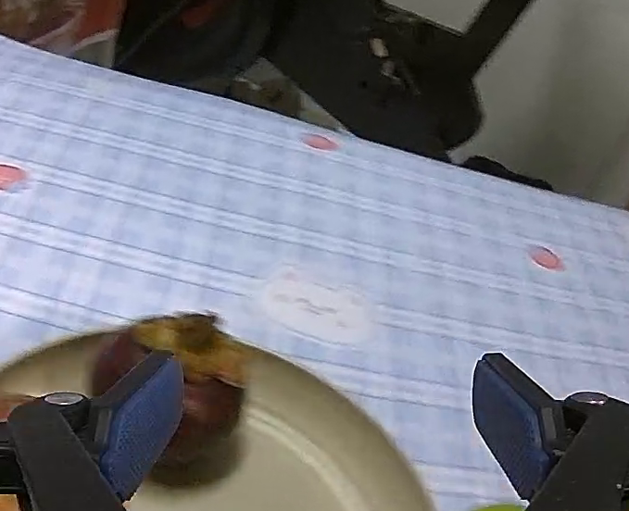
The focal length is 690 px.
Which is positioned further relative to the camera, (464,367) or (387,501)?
(464,367)

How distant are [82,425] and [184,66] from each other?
123.5 cm

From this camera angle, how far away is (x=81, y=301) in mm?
314

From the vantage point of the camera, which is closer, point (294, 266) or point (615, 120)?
point (294, 266)

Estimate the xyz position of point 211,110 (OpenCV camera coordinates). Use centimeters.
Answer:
(-7.3, -10.2, 47.8)

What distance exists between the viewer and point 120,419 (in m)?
0.109

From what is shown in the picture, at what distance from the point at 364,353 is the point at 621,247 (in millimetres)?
267

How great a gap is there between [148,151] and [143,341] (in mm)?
211

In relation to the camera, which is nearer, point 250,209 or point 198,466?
point 198,466

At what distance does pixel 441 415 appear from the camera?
0.327 metres

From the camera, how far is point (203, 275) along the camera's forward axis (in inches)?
13.88

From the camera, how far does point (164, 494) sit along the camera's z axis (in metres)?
0.248

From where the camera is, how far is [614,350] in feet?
1.311

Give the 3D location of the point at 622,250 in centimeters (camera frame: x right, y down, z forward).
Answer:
(23.6, -0.1, 49.5)

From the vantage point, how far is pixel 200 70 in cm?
125.5

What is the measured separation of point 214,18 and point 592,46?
2.351 ft

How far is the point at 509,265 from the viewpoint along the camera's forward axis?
0.439 metres

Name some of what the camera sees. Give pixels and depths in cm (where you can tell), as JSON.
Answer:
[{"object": "exercise bike", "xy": [392, 67]}, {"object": "cream plate", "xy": [329, 466], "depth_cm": 27.8}, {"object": "dark purple mangosteen", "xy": [190, 401]}, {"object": "table", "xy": [60, 206], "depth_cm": 35.8}]
